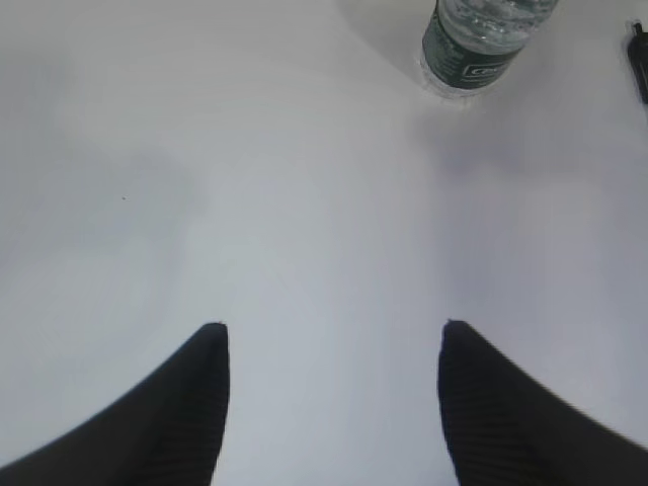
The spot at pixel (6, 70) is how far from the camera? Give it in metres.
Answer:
~0.386 metres
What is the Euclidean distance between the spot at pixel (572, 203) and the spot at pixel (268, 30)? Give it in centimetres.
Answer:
~25.5 centimetres
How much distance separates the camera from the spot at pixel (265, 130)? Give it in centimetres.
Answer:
~37.2 centimetres
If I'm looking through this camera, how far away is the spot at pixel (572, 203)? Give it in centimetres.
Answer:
~35.5 centimetres
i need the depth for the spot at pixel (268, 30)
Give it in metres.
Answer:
~0.378 metres
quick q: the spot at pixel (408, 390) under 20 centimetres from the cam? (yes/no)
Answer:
No
